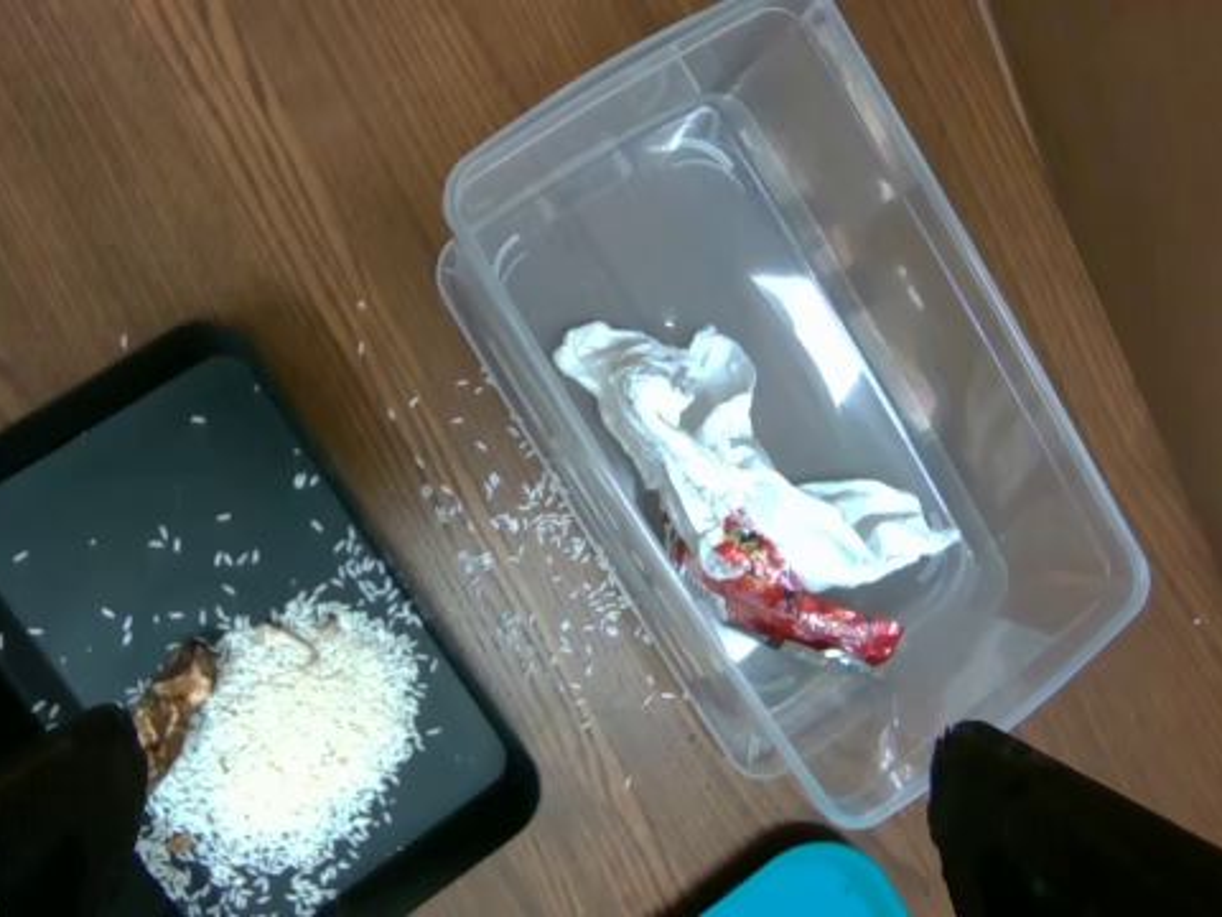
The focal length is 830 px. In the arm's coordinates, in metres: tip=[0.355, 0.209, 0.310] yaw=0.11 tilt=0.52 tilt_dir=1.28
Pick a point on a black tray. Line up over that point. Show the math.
Black tray: at (6, 548)
Where the gripper would land: (401, 540)
Gap right in the image ≈ -0.176 m
Gap up in the image ≈ -0.003 m
Image right, in the arm's axes = (cos(yaw), sin(yaw)) = (cos(0.11), sin(0.11)) = (0.994, 0.110)
Image up, in the arm's axes = (-sin(yaw), cos(yaw)) = (-0.110, 0.994)
Move = gap right · image right + gap up · image up = -0.176 · (0.994, 0.110) + (-0.003) · (-0.110, 0.994) = (-0.175, -0.022) m
New position = tip + move = (0.355, 0.209) + (-0.175, -0.022) = (0.180, 0.187) m
Length of the move = √((-0.175)² + (-0.022)²) = 0.176 m
Lined up already (within 0.02 m)? 0.176 ≥ 0.02, so no
